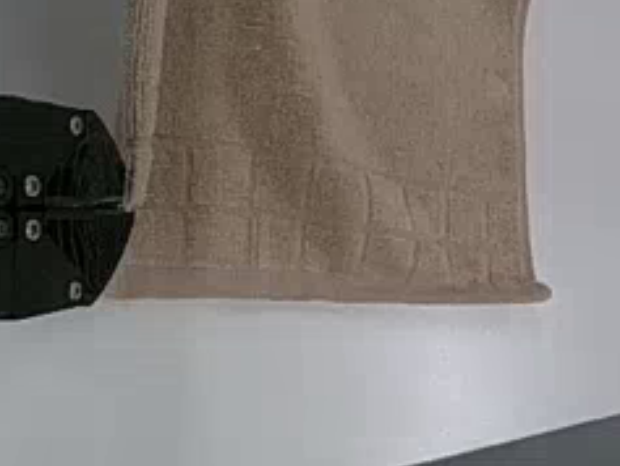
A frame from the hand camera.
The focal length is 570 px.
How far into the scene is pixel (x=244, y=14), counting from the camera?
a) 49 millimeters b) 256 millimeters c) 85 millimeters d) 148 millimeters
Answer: b) 256 millimeters
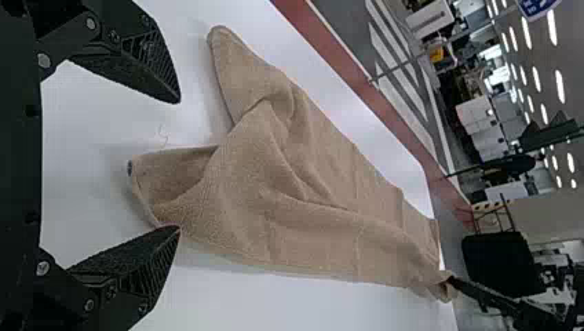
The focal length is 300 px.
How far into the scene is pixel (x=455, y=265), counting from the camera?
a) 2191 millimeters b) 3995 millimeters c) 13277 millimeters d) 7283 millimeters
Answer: b) 3995 millimeters
